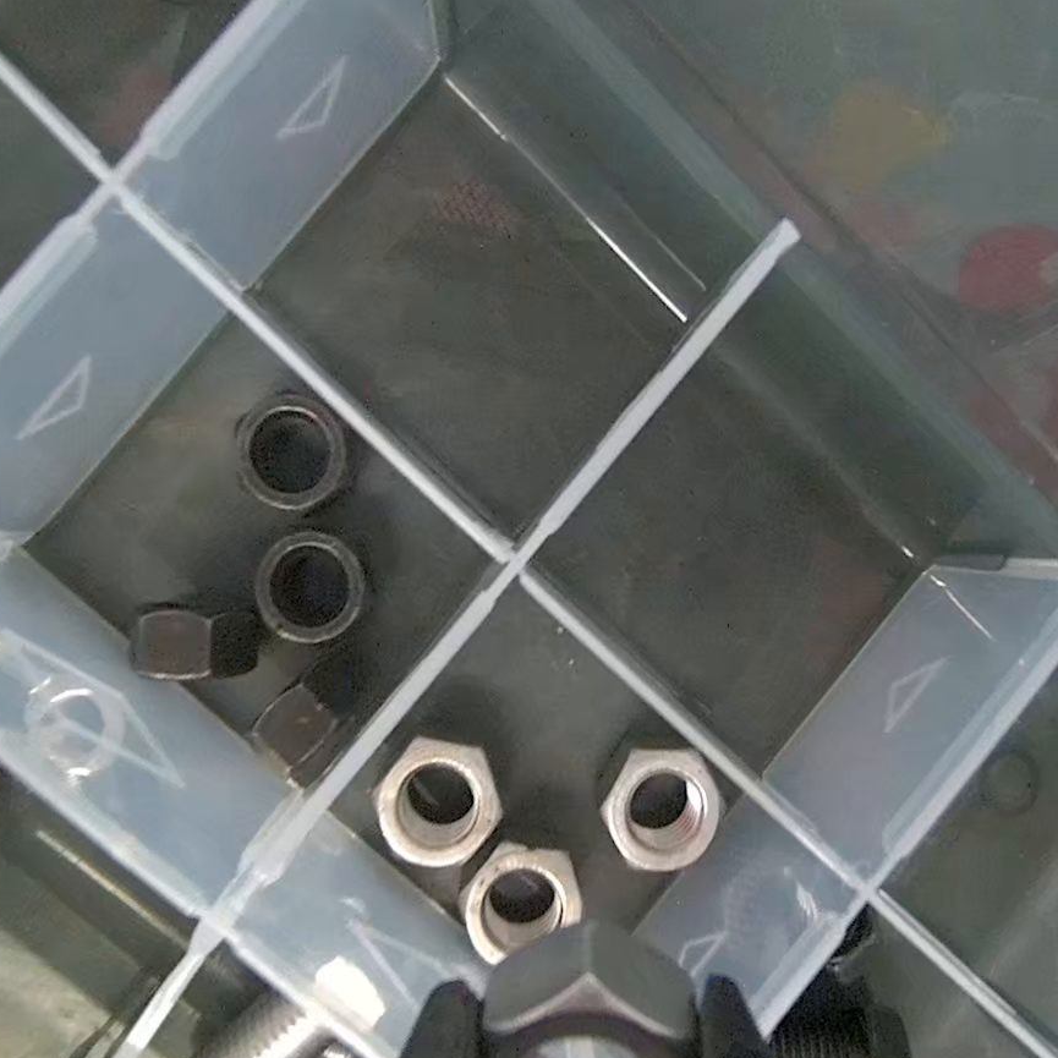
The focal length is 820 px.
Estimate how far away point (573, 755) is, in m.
0.18
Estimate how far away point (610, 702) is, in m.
0.18
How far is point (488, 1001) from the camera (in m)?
0.09
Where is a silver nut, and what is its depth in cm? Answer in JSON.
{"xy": [432, 800], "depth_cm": 17.3}
